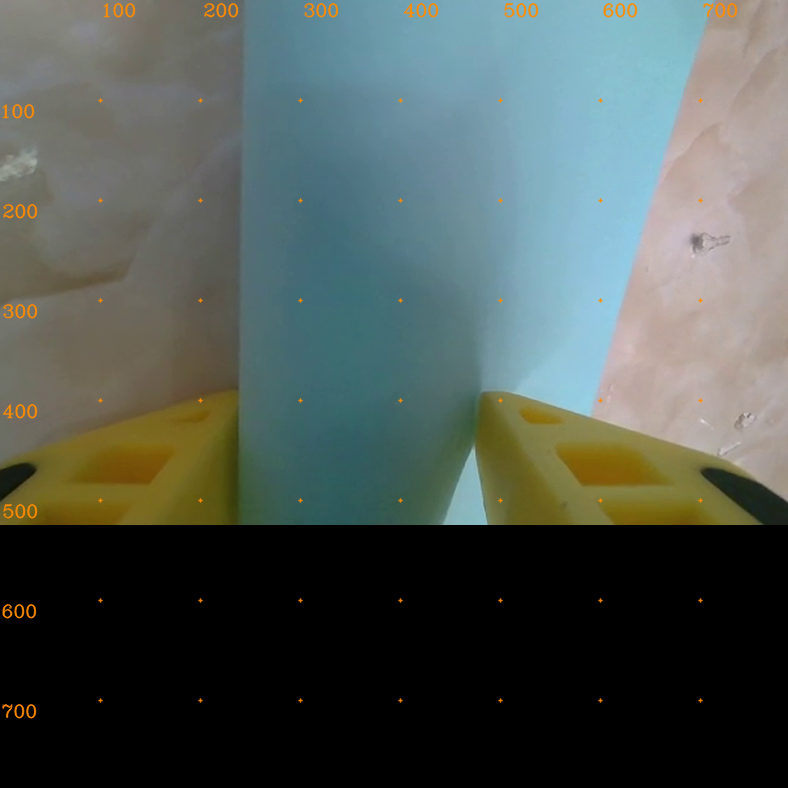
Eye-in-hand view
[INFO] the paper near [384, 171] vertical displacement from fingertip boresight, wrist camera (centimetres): up: 4.4
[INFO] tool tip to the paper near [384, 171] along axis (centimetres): 0.9
